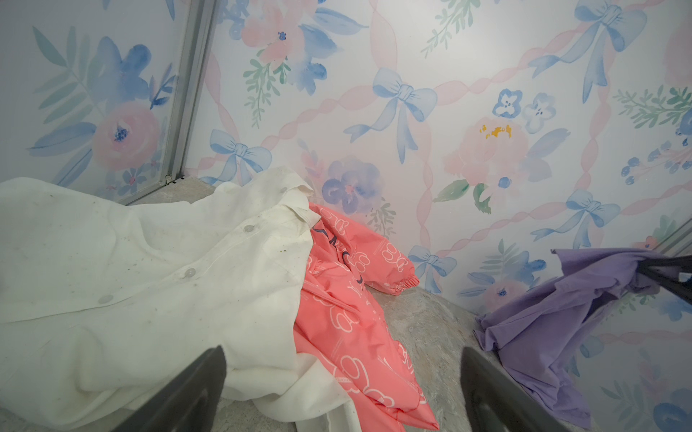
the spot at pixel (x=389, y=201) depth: 61.6 cm
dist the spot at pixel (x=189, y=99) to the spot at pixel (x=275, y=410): 54.7 cm
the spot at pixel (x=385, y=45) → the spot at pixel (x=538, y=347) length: 70.1 cm
